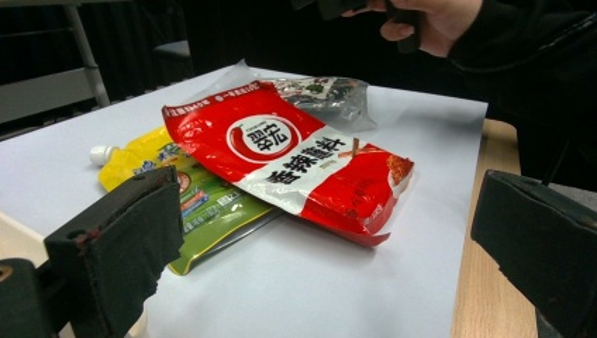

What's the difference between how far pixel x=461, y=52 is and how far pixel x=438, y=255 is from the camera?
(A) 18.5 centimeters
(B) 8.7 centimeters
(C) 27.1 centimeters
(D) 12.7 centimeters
B
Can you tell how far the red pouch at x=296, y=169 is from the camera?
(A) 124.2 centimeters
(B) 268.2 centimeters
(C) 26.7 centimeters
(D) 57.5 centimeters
C
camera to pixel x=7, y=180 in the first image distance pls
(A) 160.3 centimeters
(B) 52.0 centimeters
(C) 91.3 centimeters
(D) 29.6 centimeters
D
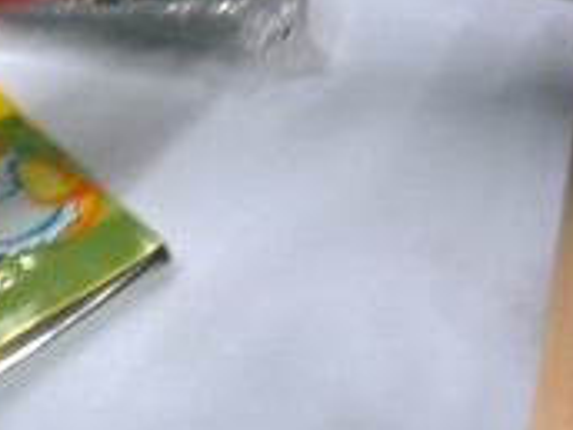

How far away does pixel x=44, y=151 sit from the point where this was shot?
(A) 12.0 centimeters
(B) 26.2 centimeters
B
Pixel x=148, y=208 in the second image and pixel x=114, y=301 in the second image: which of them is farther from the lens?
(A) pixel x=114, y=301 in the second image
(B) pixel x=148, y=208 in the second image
B
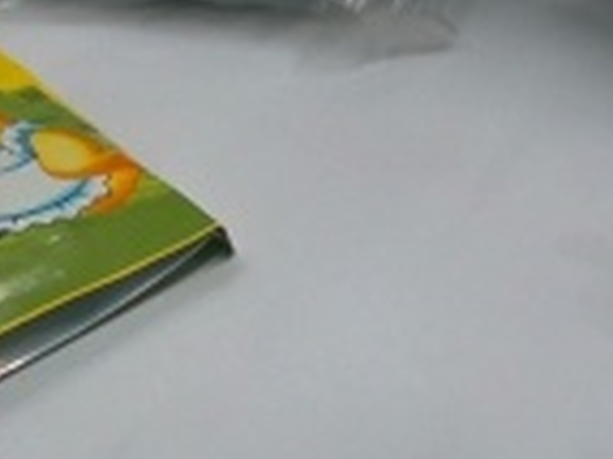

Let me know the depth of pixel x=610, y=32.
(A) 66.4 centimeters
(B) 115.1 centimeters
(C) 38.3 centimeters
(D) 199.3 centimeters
C
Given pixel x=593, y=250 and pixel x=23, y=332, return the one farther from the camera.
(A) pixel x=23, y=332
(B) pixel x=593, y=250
B
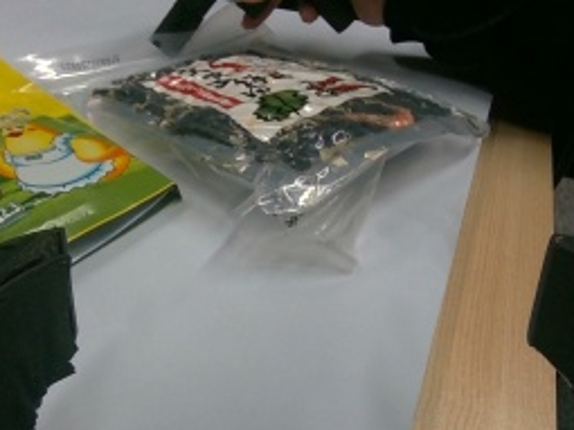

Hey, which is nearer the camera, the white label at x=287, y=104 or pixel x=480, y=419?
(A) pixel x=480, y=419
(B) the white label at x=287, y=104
A
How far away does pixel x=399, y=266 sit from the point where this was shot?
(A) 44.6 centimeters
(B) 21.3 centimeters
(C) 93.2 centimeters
B
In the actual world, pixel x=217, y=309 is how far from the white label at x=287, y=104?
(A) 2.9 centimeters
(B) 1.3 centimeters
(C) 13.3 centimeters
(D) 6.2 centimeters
C
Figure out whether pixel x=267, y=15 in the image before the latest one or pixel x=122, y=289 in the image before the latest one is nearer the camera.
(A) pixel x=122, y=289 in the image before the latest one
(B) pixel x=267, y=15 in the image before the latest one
A
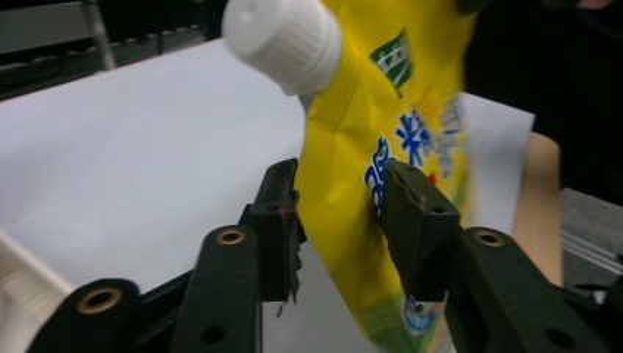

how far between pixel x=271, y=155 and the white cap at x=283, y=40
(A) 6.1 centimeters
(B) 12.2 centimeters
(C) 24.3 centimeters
C
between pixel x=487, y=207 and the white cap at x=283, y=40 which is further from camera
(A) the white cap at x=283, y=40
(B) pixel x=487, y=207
B
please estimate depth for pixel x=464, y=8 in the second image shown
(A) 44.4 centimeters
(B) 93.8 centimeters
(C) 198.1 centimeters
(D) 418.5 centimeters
A
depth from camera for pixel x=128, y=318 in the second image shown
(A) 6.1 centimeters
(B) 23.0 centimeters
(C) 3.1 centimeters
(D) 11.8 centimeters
B
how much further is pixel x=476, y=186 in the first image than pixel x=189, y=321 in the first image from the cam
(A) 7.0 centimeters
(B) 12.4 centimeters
B
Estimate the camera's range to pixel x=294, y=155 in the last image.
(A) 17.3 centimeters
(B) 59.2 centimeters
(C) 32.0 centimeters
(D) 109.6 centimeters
C
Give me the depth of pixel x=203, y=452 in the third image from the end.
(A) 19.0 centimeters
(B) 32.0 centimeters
A
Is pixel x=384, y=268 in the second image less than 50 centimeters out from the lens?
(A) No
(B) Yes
B
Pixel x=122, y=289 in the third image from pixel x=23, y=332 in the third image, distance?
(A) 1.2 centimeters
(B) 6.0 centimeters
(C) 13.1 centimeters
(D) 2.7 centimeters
D
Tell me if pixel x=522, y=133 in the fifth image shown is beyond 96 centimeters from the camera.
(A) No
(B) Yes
A
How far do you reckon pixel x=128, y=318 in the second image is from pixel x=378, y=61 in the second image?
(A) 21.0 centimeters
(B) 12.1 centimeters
A
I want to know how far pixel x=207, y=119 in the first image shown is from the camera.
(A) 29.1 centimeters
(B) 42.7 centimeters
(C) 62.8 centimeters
A
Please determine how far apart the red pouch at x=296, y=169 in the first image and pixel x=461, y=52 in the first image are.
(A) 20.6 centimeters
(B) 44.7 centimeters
A
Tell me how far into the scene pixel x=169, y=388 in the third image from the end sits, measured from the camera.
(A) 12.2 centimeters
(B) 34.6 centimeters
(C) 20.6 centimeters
C
